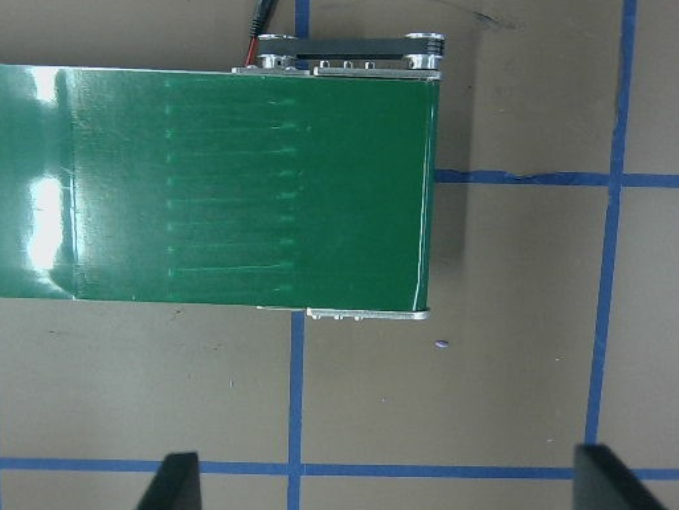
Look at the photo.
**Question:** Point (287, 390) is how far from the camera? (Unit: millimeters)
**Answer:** Along the camera's viewing axis, point (287, 390) is 489 mm out.

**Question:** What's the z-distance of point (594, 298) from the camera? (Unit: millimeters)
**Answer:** Point (594, 298) has a depth from the camera of 478 mm.

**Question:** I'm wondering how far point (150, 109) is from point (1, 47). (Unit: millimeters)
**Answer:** From point (1, 47) to point (150, 109) it is 149 mm.

